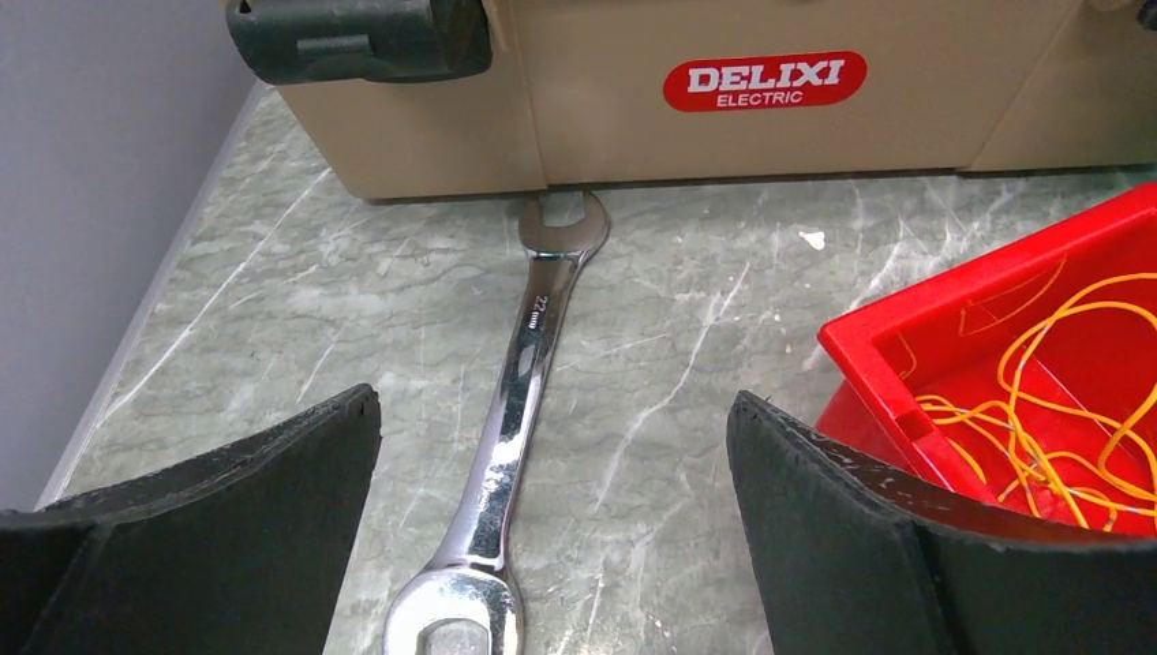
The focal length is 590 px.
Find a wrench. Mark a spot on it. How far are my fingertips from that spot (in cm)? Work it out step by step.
Where the fingertips would meet: pixel (552, 400), depth ≈ 14.9 cm
Wrench: pixel (464, 587), depth ≈ 20.2 cm
Ahead = object depth - fingertip depth = 20.2 - 14.9 = 5.3 cm
Right of the fingertips ≈ -3.3 cm
Down from the fingertips ≈ 7.1 cm
Straight-line distance = √(ahead² + right² + down²) = √(5.3² + (-3.3)² + 7.1²) = 9.5 cm
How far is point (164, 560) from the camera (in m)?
0.071
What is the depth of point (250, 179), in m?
0.335
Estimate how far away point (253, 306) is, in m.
0.286
